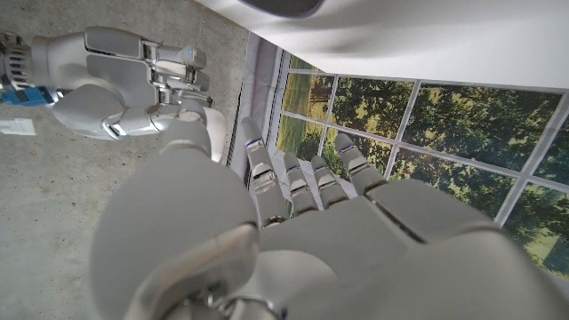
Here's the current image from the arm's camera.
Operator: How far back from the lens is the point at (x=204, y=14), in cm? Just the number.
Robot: 77.5
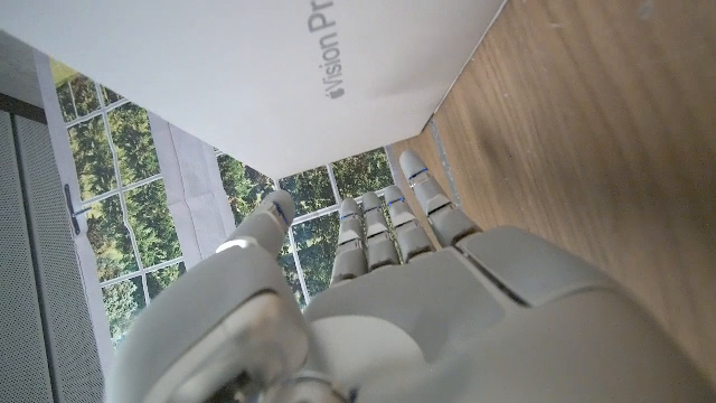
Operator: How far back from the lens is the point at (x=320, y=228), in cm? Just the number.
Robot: 56.2
